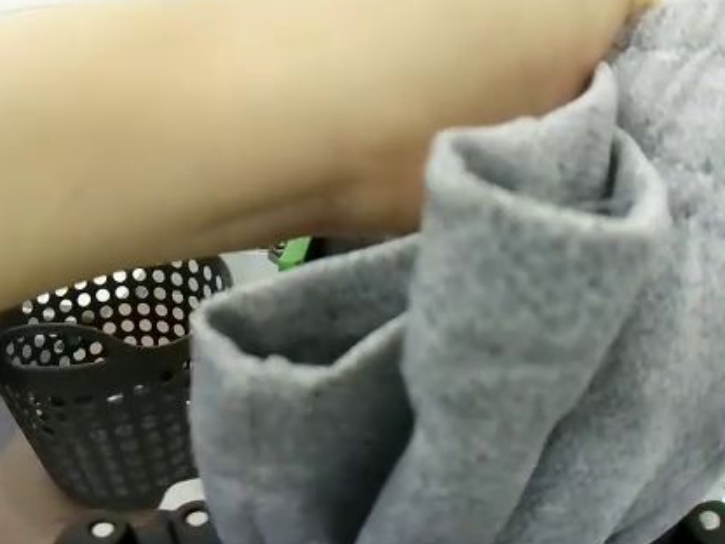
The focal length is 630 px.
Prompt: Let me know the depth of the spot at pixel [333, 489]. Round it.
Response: Approx. 7 cm.

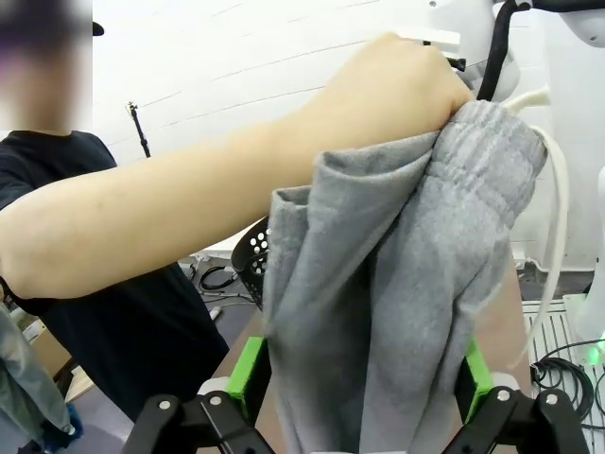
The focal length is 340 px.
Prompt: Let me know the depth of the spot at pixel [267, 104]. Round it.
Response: Approx. 186 cm.

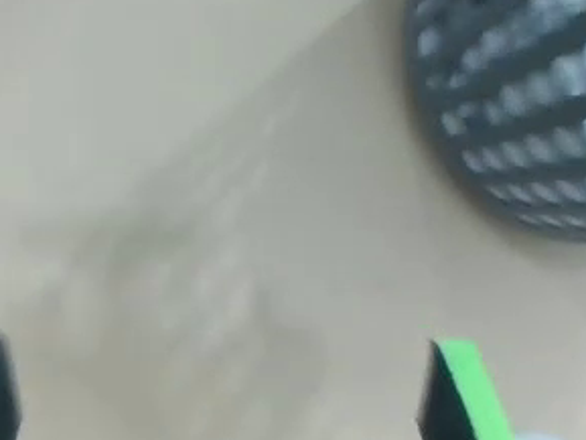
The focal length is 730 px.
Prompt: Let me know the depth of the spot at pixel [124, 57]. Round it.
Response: Approx. 33 cm.

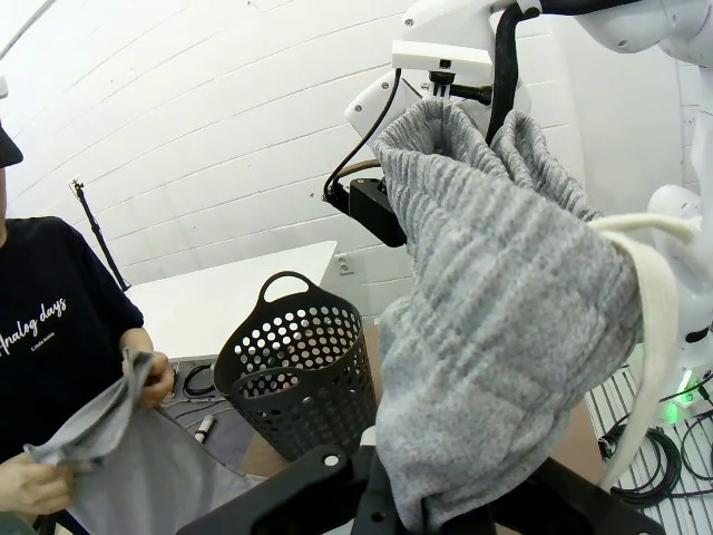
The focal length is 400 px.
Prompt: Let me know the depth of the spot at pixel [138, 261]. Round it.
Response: Approx. 218 cm.

